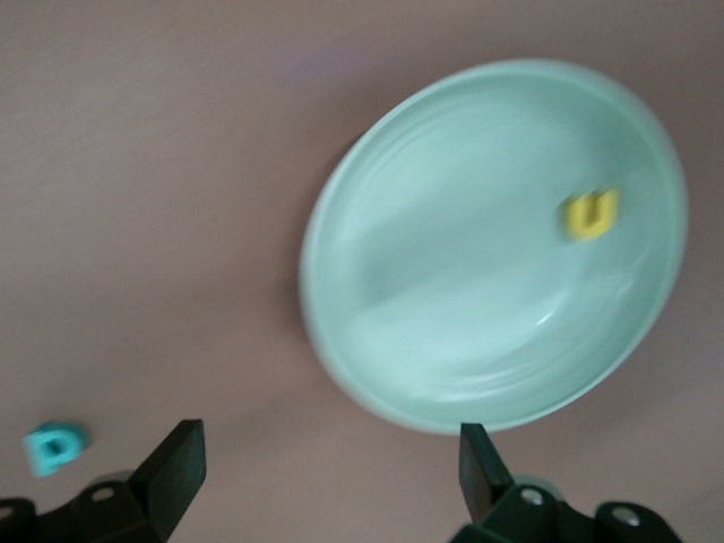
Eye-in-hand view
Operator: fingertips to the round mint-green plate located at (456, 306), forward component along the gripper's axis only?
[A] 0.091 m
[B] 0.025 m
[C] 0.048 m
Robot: A
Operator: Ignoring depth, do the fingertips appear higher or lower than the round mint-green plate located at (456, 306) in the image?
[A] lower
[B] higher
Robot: A
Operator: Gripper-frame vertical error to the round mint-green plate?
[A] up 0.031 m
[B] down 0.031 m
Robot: A
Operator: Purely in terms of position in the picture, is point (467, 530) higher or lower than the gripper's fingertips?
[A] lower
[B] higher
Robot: A
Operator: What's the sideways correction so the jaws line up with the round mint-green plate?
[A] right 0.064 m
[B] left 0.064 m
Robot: A
